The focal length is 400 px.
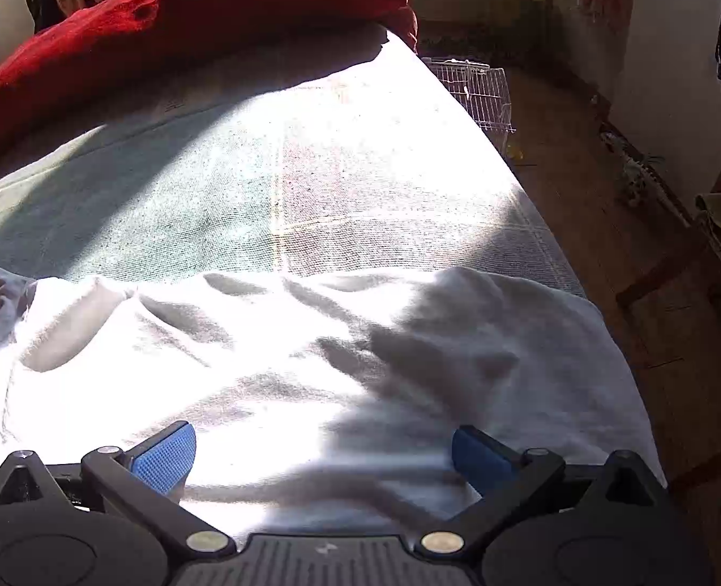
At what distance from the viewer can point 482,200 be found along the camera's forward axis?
0.808 feet

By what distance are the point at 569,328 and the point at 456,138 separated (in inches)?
7.18

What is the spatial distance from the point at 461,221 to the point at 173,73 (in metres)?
0.42

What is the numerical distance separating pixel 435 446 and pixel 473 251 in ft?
0.37

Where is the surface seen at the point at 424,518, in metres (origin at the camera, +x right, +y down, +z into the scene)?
(0.023, 0.076, 0.120)

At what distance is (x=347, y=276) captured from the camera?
178 millimetres

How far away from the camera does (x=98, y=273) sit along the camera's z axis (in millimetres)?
208

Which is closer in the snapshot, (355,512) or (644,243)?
(355,512)

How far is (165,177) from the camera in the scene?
259mm

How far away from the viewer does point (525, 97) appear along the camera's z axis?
133.0cm

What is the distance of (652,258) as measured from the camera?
835 millimetres

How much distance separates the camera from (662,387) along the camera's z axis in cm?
65.2

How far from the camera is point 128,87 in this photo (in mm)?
414

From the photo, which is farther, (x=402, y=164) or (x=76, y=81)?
(x=76, y=81)

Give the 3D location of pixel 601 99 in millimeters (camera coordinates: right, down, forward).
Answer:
(936, -768, 1207)

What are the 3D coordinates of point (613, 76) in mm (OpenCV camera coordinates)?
(919, -804, 1075)

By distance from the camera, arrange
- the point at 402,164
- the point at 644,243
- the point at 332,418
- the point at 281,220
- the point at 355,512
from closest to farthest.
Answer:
the point at 355,512 < the point at 332,418 < the point at 281,220 < the point at 402,164 < the point at 644,243

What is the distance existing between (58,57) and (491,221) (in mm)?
549

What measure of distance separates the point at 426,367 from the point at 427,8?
214.9 cm

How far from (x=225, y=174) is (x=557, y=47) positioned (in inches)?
70.76

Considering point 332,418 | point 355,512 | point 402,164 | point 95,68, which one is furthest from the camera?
point 95,68

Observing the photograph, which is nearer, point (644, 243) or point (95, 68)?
point (95, 68)

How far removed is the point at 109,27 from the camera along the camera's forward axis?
1.151 ft
